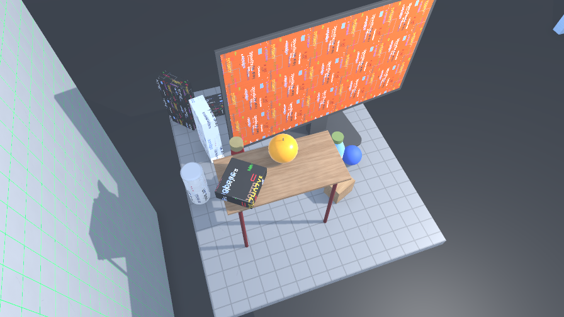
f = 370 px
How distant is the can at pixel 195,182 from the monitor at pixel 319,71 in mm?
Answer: Roughly 396mm.
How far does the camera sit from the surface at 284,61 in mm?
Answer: Depth: 794mm.
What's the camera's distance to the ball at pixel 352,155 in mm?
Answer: About 1011mm from the camera.
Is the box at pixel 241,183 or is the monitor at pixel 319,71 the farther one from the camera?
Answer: It's the monitor.
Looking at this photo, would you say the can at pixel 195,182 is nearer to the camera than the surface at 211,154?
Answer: yes
